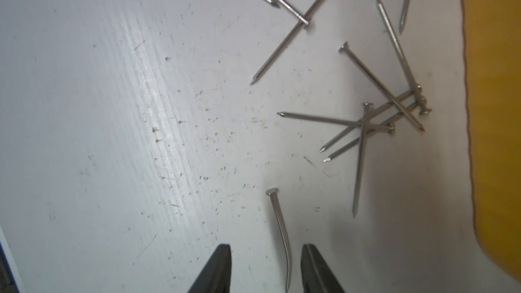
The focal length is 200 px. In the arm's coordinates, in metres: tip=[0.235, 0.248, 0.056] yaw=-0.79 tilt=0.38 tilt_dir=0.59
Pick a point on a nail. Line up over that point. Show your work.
Nail: pixel (271, 191)
Spot straight below the gripper: (261, 212)
Error right in the image ≈ 0.007 m
Error up in the image ≈ 0.014 m
Image right, in the arm's axes = (cos(yaw), sin(yaw)) = (cos(-0.79), sin(-0.79)) = (0.704, -0.710)
Image up, in the arm's axes = (-sin(yaw), cos(yaw)) = (0.710, 0.704)
Move = error right * image right + error up * image up = 0.007 * (0.704, -0.710) + 0.014 * (0.710, 0.704) = (0.015, 0.005) m
Goal = tip + move = (0.235, 0.248) + (0.015, 0.005) = (0.250, 0.253) m
Distance to move = sqrt(0.015^2 + 0.005^2) = 0.016 m
Lined up already (within 0.02 m)? 0.016 < 0.02, so yes
